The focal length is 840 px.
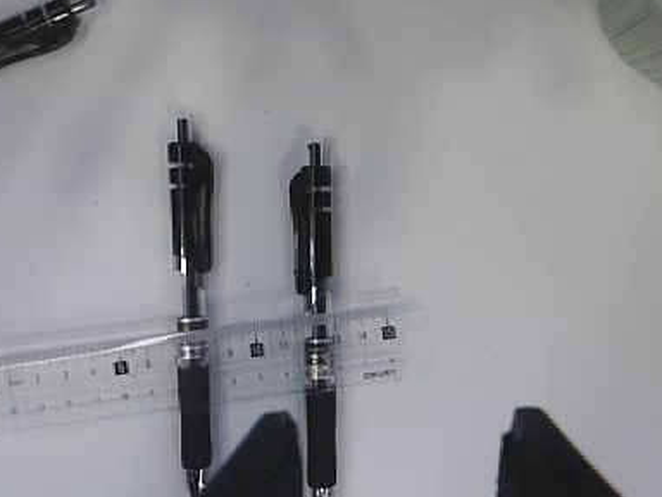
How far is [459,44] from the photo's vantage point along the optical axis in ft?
1.074

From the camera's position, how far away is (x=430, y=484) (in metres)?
0.333

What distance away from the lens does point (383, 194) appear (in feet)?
1.084

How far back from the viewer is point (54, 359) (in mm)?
329

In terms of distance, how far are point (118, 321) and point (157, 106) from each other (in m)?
0.084

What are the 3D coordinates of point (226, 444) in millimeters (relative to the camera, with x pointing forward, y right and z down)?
(335, -40, 77)

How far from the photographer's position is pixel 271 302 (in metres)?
0.333

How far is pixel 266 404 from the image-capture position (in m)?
0.334

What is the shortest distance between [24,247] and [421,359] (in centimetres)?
15.8

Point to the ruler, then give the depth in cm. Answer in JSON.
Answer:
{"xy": [187, 363], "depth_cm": 32.4}

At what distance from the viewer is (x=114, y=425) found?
336mm

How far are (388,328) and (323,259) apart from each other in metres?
0.037

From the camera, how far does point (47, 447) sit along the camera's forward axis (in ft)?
1.106

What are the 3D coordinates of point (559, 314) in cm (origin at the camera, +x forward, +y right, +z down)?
(32.9, 9.1, 2.6)

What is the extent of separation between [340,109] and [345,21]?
0.110ft
